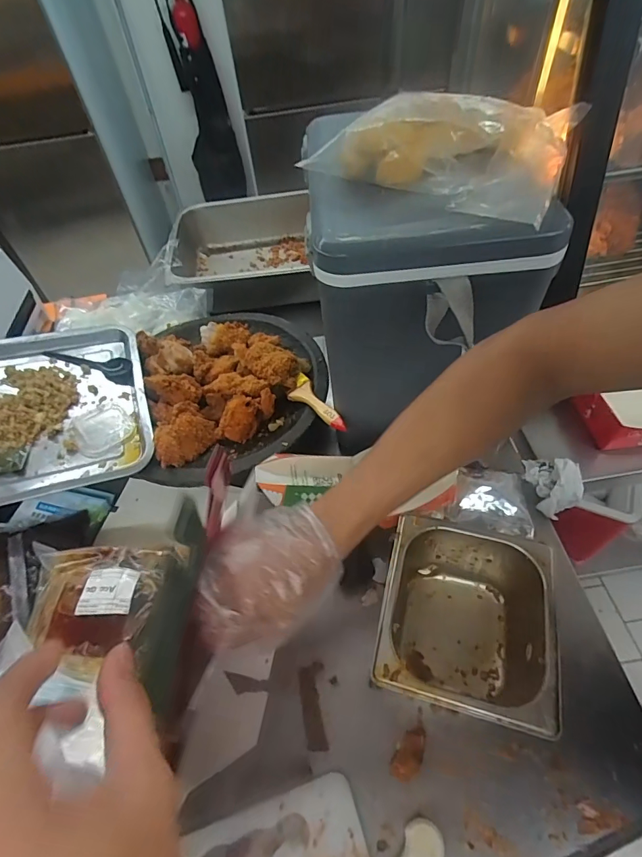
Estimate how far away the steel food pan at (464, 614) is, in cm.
45.8
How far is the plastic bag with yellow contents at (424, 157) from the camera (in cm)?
44.0
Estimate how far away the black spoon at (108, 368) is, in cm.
68.2
